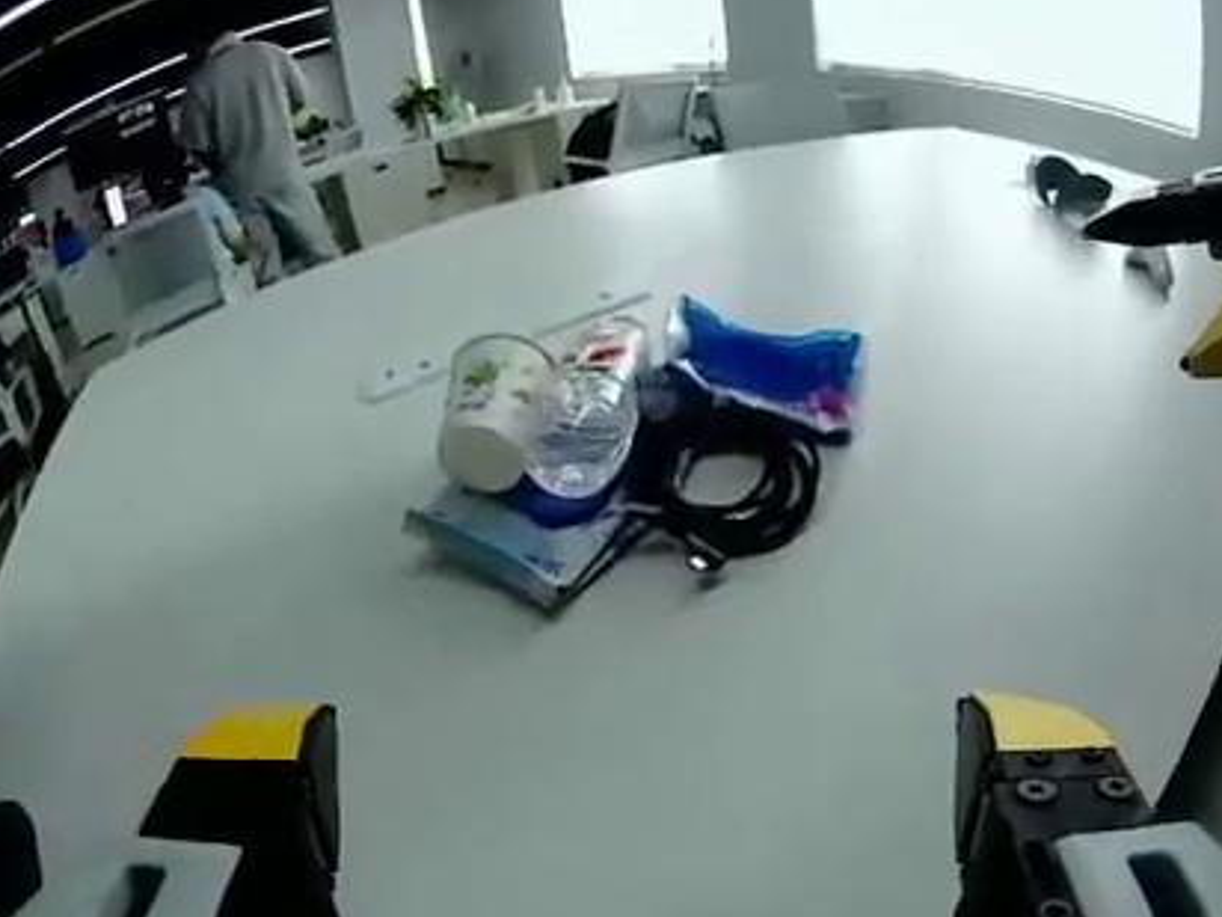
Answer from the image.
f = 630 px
Prompt: Give me the width of the paper cup near (496,375), please.
[a] 5.7cm
[b] 3.0cm
Response: [a] 5.7cm

Prompt: What's the distance from my viewpoint to the paper cup near (496,375)?
[a] 36.6cm
[b] 22.7cm
Response: [a] 36.6cm

Prompt: I need the length of the paper cup near (496,375).
[a] 18.6cm
[b] 9.7cm
[c] 5.1cm
[d] 2.7cm
Response: [b] 9.7cm

